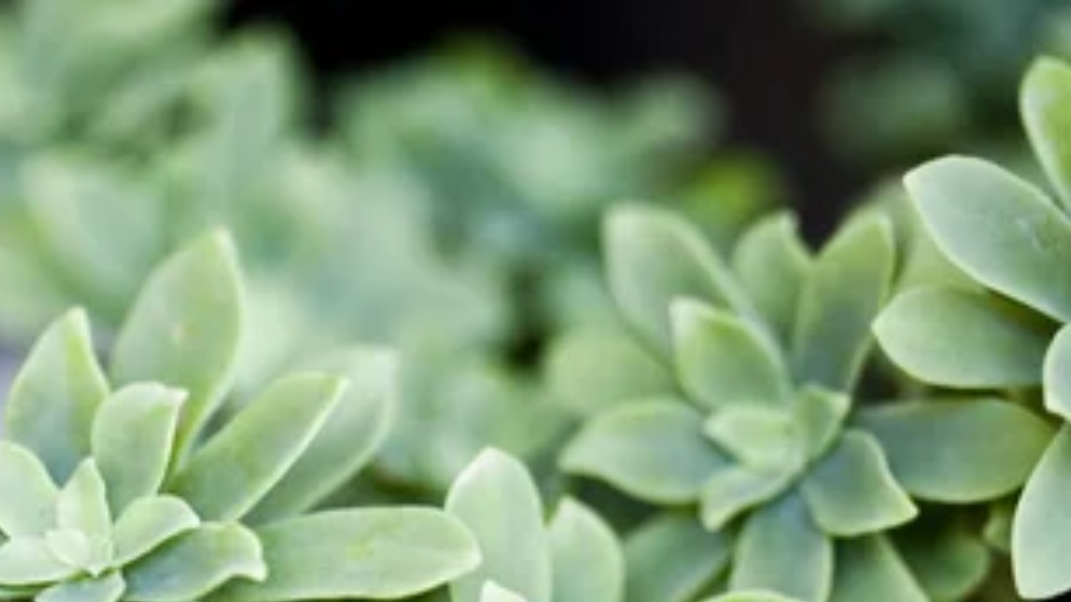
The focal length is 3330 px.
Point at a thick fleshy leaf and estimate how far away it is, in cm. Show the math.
Position in the image: (355, 554)
Endpoints: (215, 596), (474, 540)
Size in the image = √((474 − 215)² + (596 − 540)²) = 265 px
True size ≈ 2.5 cm
Distance = focal length × true size ÷ size in the image = 3330 × 2.5 ÷ 265 = 31.4 cm
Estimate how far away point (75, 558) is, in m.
0.315
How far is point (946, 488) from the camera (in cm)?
33.5
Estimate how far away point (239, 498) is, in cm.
32.4
